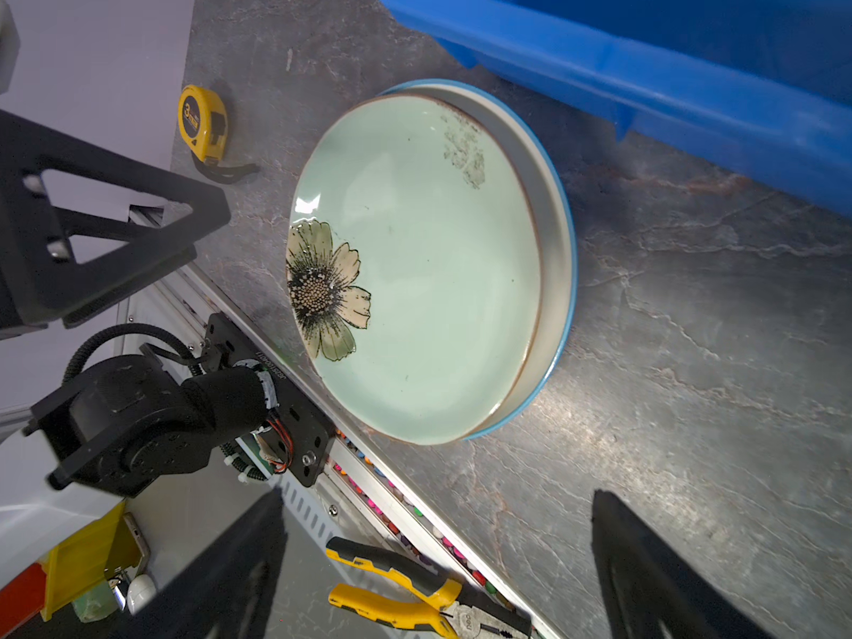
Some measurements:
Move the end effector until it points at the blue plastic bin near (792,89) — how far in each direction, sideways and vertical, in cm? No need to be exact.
Correction is 9 centimeters to the right and 9 centimeters up.

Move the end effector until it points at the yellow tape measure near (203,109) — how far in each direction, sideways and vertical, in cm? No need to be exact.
Correction is 22 centimeters to the left and 9 centimeters up.

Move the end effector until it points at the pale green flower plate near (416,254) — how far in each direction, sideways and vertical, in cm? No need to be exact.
Correction is 1 centimeter to the left and 1 centimeter up.

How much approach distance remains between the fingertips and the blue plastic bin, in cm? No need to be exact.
Around 4 centimeters to go.

